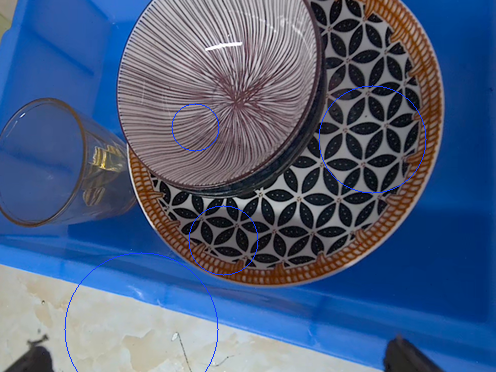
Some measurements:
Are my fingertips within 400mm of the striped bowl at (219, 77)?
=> Yep
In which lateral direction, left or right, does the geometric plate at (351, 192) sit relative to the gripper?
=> Right, judging by the image.
